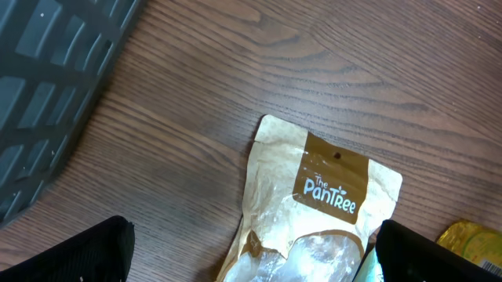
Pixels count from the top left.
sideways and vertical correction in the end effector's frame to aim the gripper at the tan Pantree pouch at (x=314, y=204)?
5.4 centimeters right, 6.9 centimeters down.
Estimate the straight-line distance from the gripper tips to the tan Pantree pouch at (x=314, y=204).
13.1 centimeters.
